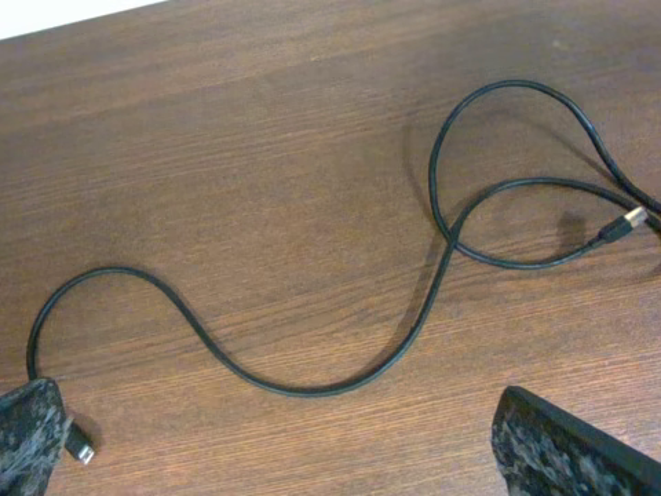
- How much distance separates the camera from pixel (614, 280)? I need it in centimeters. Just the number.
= 35.7
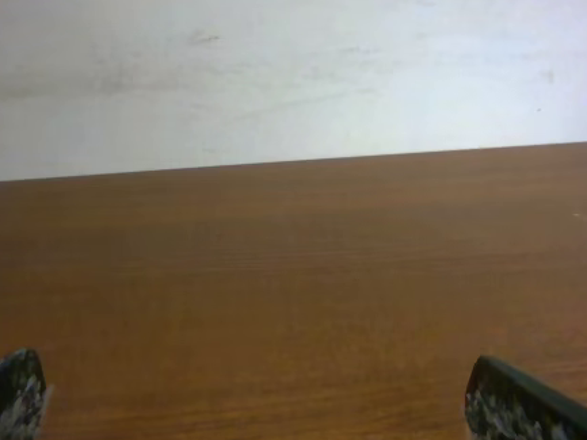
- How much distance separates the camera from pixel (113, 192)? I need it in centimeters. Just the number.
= 55.9
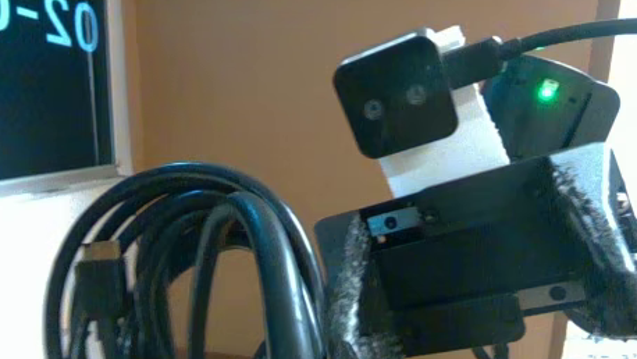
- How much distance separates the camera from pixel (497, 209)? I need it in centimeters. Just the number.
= 18.1
